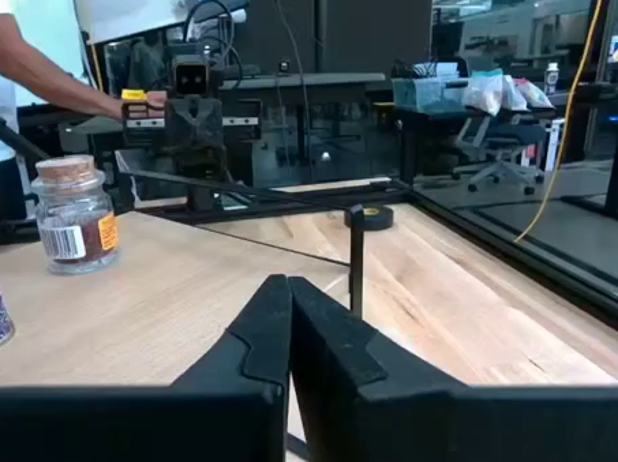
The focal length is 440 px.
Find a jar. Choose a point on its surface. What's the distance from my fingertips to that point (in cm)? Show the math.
Where the fingertips would meet: pixel (289, 293), depth ≈ 10.9 cm
Jar: pixel (72, 210), depth ≈ 52.9 cm
Ahead = object depth - fingertip depth = 52.9 - 10.9 = 42.0 cm
Right of the fingertips ≈ -21.9 cm
Down from the fingertips ≈ -2.8 cm
Total distance = √(ahead² + right² + down²) = √(42.0² + (-21.9)² + (-2.8)²) = 47.4 cm
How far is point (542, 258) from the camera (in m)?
0.499
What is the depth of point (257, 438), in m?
0.035
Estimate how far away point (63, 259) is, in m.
0.578
